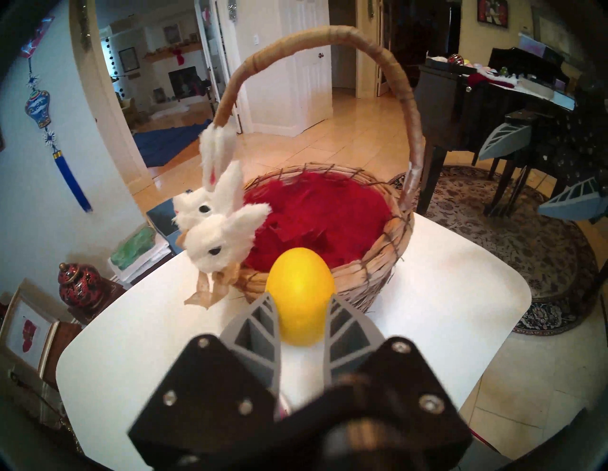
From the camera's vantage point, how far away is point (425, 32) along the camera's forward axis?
352.8 cm

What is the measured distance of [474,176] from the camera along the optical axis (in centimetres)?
193.4

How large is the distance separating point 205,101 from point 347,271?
4.968 m

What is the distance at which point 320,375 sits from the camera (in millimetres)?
243

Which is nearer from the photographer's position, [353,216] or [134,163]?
[353,216]

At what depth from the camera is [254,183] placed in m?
0.322

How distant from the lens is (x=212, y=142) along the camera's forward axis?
196 mm

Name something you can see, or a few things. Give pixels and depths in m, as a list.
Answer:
- yellow easter egg (300, 292): 0.116 m
- white plush bunny (223, 243): 0.186 m

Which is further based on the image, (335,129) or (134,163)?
(335,129)

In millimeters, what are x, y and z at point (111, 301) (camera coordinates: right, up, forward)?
(-919, -316, 968)

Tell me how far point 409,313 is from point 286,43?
1.038 feet

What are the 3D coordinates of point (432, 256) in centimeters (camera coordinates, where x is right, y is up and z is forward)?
(20.2, -3.4, 35.0)

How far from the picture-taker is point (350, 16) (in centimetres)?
340.0

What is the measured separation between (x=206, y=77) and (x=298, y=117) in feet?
6.850

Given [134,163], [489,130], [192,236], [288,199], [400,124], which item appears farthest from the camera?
[400,124]

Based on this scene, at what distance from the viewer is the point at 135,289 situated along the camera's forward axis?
34.9 cm

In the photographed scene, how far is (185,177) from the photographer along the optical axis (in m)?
2.442

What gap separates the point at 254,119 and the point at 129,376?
3.478 m
